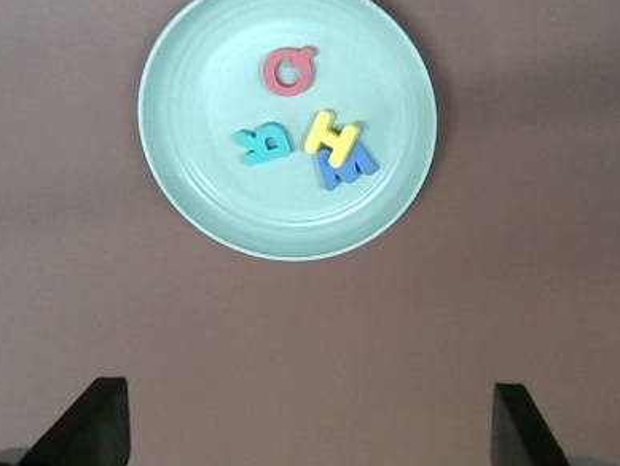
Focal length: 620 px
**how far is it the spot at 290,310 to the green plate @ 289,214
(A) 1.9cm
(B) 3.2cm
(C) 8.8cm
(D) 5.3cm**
C

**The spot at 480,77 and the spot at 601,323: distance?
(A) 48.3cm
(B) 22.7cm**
B

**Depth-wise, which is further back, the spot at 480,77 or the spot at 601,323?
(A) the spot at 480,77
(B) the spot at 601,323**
B

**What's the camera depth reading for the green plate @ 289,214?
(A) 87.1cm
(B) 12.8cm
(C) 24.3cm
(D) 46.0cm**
D

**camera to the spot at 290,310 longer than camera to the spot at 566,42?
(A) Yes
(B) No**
A

